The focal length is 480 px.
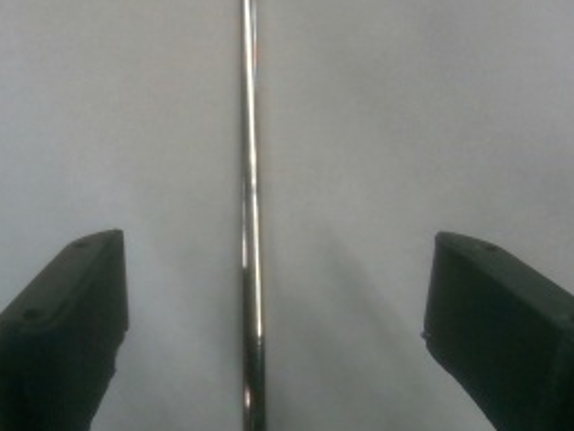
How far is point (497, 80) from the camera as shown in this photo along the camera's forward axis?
0.15m

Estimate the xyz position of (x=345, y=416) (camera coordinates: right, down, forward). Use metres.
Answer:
(0.015, 0.054, 0.129)

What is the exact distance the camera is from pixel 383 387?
0.430 feet

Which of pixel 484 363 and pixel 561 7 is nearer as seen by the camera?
pixel 484 363

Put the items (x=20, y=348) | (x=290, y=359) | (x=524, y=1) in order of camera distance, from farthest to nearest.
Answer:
(x=524, y=1) → (x=290, y=359) → (x=20, y=348)

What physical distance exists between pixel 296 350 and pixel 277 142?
5.8 centimetres

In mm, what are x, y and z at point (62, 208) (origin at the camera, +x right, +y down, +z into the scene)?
(-64, -2, 130)

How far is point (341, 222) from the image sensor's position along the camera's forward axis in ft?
0.45

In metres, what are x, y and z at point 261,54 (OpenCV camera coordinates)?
(-0.008, -0.048, 0.143)

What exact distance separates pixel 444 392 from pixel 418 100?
82mm

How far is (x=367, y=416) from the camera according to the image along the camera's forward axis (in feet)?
0.42

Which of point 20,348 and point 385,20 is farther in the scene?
point 385,20

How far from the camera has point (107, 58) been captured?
0.454 ft

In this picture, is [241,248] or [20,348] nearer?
[20,348]

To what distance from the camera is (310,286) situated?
0.13 m

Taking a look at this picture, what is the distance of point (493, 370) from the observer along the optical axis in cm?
8.2

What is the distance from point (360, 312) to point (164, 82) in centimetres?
8.6

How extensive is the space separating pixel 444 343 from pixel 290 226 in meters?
0.06

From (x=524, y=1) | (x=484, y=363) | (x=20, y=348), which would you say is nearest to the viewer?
(x=20, y=348)

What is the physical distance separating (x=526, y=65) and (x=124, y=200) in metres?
0.12

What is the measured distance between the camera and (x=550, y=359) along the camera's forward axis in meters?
0.07

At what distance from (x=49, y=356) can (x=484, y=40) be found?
14.4 centimetres

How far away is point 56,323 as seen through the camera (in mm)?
63
